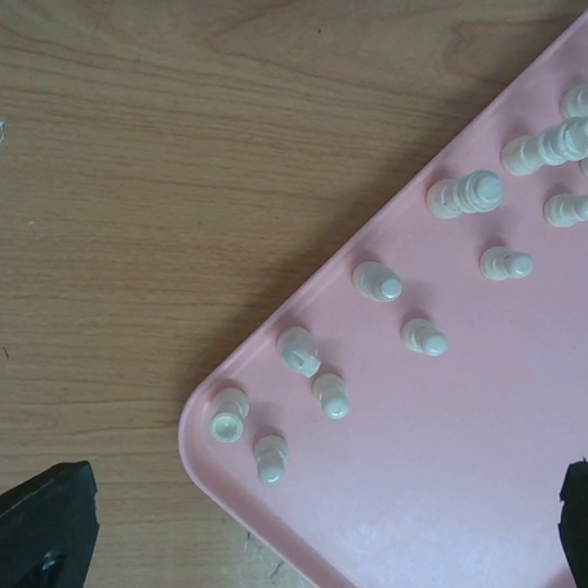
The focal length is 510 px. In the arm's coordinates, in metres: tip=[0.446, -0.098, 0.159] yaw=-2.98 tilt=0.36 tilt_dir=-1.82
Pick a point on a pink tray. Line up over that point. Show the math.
Pink tray: pixel (414, 506)
Spot straight below the gripper: (288, 371)
Error right in the image ≈ 0.064 m
Error up in the image ≈ -0.079 m
Image right, in the arm's axes = (cos(yaw), sin(yaw)) = (cos(-2.98), sin(-2.98)) = (-0.987, -0.161)
Image up, in the arm's axes = (-sin(yaw), cos(yaw)) = (0.161, -0.987)
Move = error right · image right + error up · image up = 0.064 · (-0.987, -0.161) + (-0.079) · (0.161, -0.987) = (-0.076, 0.068) m
New position = tip + move = (0.446, -0.098) + (-0.076, 0.068) = (0.370, -0.030) m
Distance to move = √((-0.076)² + 0.068²) = 0.102 m
Lined up already (within 0.02 m)? 0.102 ≥ 0.02, so no
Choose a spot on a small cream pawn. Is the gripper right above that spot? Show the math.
Small cream pawn: pixel (566, 209)
Spot straight below the gripper: (288, 371)
Error right in the image ≈ 0.129 m
Error up in the image ≈ 0.066 m
Image right, in the arm's axes = (cos(yaw), sin(yaw)) = (cos(-2.98), sin(-2.98)) = (-0.987, -0.161)
Image up, in the arm's axes = (-sin(yaw), cos(yaw)) = (0.161, -0.987)
Move = error right · image right + error up · image up = 0.129 · (-0.987, -0.161) + 0.066 · (0.161, -0.987) = (-0.117, -0.086) m
New position = tip + move = (0.446, -0.098) + (-0.117, -0.086) = (0.329, -0.184) m
Distance to move = √((-0.117)² + (-0.086)²) = 0.145 m
Lined up (within 0.02 m)? 0.145 ≥ 0.02, so no
